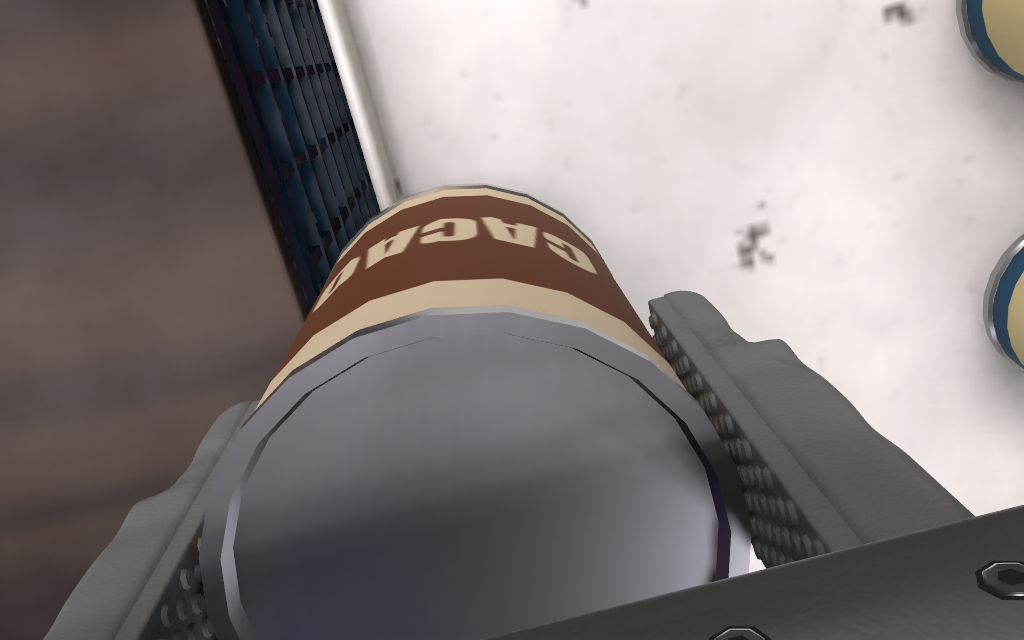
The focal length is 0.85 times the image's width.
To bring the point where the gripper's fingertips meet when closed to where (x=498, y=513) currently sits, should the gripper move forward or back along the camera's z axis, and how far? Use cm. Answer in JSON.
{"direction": "back", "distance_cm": 5.7}

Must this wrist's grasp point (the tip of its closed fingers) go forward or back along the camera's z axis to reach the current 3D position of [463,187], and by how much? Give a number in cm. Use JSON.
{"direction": "forward", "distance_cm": 3.2}

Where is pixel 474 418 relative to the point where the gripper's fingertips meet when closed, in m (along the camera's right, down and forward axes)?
(0.003, -0.003, -0.062)

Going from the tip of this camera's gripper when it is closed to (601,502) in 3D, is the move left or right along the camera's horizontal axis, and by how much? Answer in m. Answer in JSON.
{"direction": "right", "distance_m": 0.022}

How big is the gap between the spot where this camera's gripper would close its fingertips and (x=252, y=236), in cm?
11.5

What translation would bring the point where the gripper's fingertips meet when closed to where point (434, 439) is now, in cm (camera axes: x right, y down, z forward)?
(-0.2, 0.0, -6.1)

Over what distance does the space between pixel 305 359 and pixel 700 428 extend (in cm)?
5.6

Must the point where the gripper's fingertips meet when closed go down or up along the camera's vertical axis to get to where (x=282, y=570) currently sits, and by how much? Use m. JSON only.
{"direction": "down", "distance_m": 0.020}

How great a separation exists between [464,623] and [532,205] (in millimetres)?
106

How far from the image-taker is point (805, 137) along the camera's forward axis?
275mm

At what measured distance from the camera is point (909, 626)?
6.3 cm

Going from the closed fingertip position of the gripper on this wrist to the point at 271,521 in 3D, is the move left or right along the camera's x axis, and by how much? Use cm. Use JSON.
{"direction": "left", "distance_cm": 2.6}

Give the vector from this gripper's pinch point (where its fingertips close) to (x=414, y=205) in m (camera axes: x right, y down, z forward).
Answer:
(-0.014, -0.044, 0.021)

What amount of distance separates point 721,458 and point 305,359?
0.06 m

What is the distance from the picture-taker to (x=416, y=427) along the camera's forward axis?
123mm

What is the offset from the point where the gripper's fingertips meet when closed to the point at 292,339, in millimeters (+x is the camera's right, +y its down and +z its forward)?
(-61, -11, 92)

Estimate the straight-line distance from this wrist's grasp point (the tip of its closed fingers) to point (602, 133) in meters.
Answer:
0.12

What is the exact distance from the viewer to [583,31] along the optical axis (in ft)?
0.86

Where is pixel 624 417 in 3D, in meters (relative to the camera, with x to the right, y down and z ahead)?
(0.016, 0.014, 0.124)

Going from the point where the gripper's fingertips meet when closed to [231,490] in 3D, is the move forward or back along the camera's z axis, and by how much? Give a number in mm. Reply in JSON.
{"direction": "back", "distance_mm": 64}
